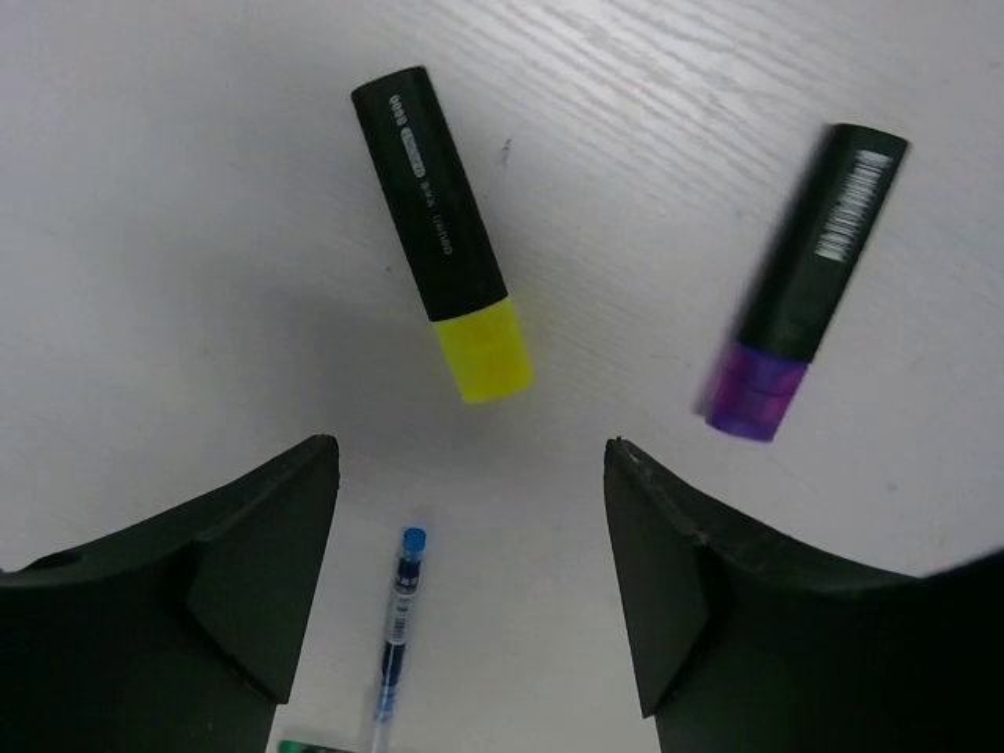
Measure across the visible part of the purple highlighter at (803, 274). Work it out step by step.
Actual size ≈ 10.5 cm
Edges: (730, 434), (871, 129)
Size in pixels = √((871 - 730)² + (434 - 129)²) = 336 px
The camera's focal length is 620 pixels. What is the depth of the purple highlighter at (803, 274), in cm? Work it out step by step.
Distance = focal length · actual size / size in pixels = 620 · 10.5 / 336 = 19.4 cm
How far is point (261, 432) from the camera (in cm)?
23.8
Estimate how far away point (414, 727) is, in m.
0.307
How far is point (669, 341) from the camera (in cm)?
22.1
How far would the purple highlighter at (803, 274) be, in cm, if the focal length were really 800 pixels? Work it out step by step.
Distance = focal length · actual size / size in pixels = 800 · 10.5 / 336 = 25.0 cm
